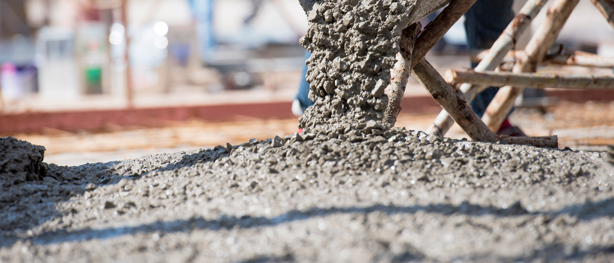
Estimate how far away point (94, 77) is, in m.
16.479
